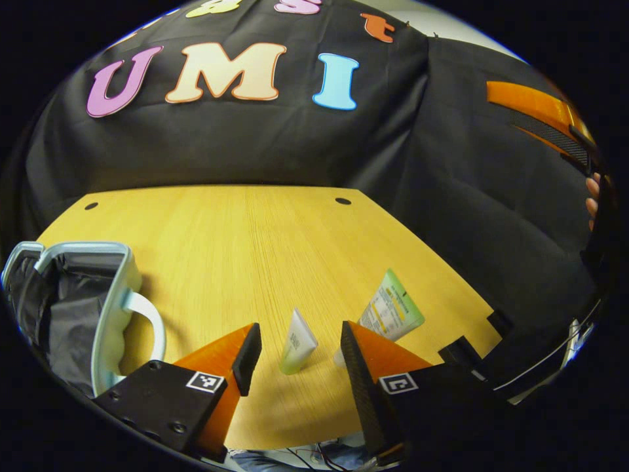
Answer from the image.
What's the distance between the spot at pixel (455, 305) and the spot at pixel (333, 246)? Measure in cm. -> 28.5cm
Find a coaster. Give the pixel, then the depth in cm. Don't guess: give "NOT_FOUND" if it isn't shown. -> NOT_FOUND
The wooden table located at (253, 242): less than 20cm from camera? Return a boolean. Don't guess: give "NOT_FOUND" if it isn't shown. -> false
